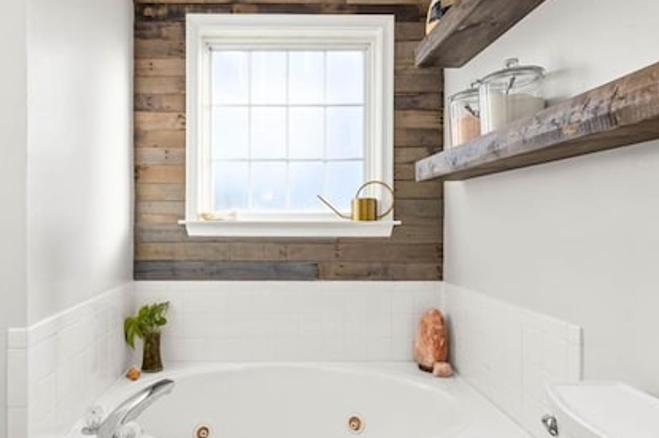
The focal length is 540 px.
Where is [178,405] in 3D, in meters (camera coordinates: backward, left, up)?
(-2.13, 0.62, -0.76)

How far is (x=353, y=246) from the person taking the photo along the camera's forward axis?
250cm

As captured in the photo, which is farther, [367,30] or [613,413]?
[367,30]

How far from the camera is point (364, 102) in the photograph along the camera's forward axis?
2.58 metres

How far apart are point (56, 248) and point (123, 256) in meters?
0.70

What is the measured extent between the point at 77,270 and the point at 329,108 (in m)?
1.40

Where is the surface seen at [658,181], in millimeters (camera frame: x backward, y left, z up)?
(-1166, -668, 77)

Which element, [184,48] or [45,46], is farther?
[184,48]

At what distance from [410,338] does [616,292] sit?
130 cm

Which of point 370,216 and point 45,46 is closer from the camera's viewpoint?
point 45,46

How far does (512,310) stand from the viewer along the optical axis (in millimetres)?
1810

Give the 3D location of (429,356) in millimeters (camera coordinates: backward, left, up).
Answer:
(-2345, -420, -587)

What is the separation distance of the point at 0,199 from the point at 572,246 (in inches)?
59.4

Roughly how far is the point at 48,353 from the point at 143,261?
97cm

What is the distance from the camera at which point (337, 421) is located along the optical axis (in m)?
2.27

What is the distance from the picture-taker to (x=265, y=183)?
2.56 m

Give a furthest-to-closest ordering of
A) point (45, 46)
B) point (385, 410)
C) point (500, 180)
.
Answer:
1. point (385, 410)
2. point (500, 180)
3. point (45, 46)

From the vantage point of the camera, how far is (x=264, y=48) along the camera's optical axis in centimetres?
253

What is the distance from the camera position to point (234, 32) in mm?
2455

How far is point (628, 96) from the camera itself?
0.94 metres

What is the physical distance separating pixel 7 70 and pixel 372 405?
181 centimetres

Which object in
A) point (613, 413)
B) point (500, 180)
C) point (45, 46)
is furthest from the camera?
point (500, 180)

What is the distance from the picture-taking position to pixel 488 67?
2.00 meters
